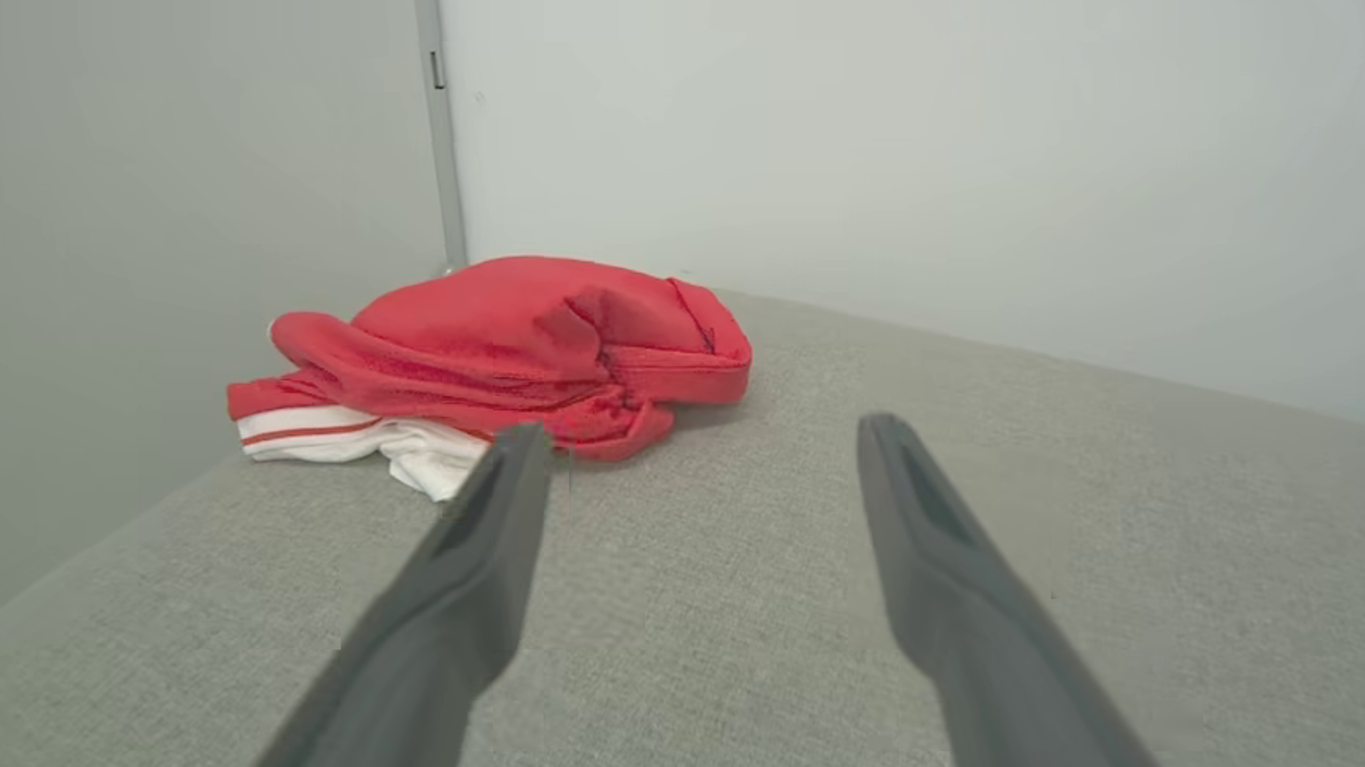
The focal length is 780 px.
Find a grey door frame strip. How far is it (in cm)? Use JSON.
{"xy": [447, 157], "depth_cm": 82.7}
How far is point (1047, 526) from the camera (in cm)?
32.4
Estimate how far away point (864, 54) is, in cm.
64.2
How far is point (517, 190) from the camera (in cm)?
83.1
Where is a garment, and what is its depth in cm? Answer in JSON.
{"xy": [566, 343], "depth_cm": 32.4}
